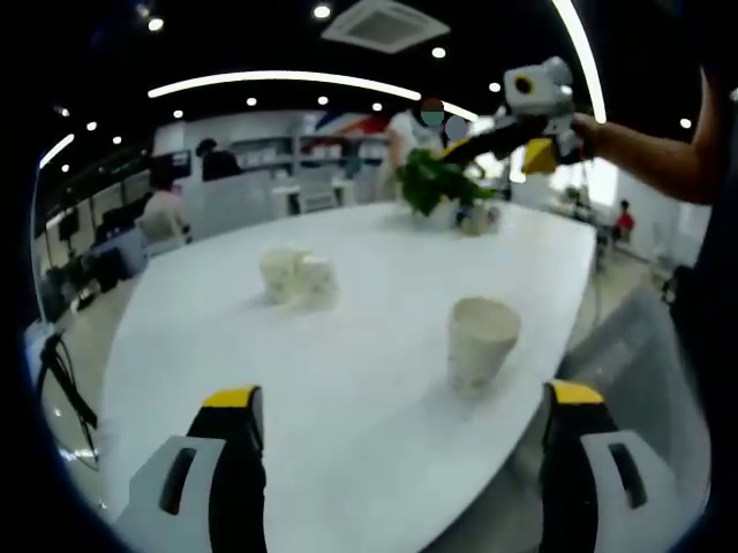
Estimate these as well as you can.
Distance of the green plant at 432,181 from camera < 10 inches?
No
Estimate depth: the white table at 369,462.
7.0 inches
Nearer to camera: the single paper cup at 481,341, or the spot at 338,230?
The single paper cup at 481,341
